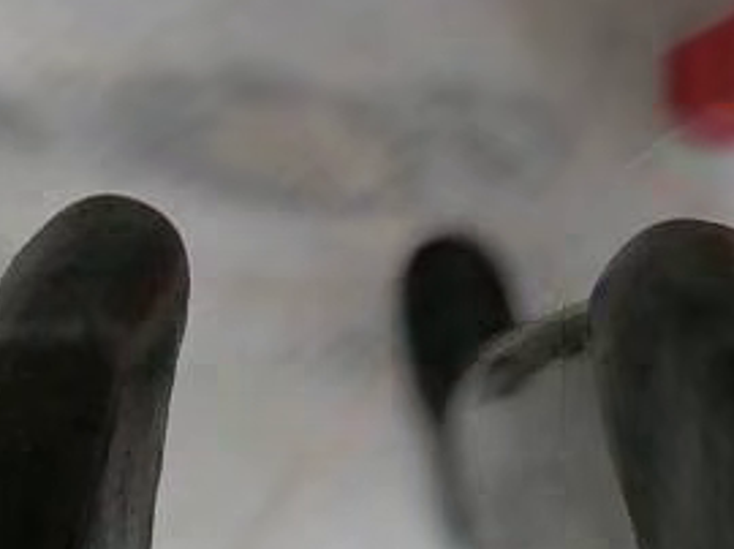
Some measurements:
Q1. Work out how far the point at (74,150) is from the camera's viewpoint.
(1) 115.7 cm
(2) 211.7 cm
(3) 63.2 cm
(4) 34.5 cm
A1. (3)

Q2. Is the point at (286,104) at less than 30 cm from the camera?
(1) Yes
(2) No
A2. (2)

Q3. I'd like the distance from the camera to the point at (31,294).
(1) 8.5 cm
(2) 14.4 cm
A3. (1)

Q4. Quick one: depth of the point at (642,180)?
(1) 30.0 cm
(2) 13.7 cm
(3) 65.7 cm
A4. (3)

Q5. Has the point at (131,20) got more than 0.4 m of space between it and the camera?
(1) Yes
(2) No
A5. (1)

